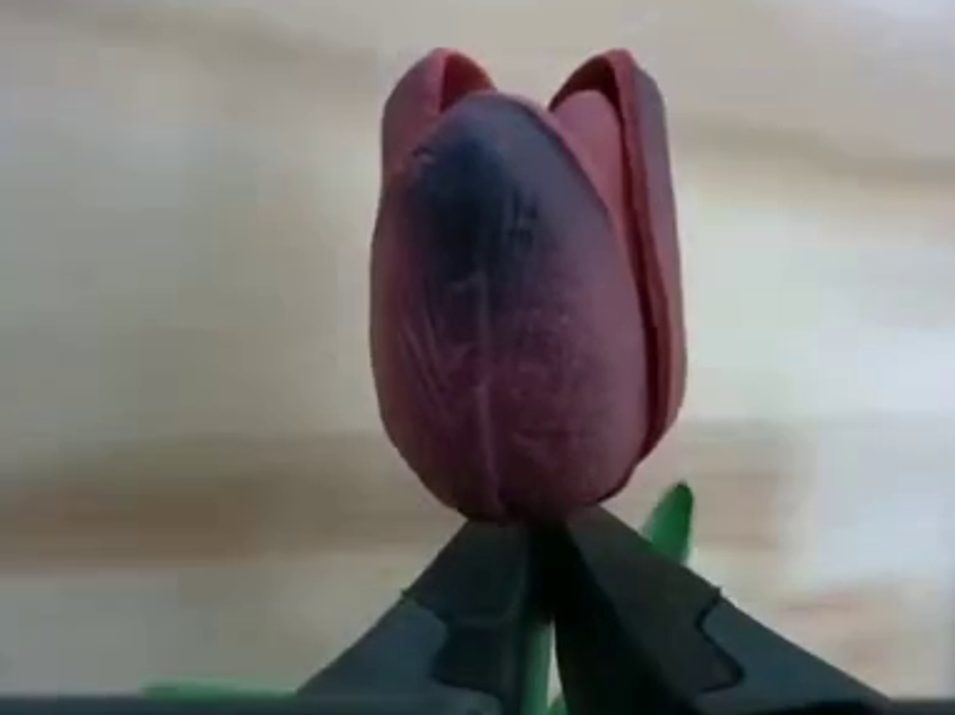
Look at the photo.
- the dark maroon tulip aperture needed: 3.2 centimeters
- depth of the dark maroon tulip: 7.6 centimeters
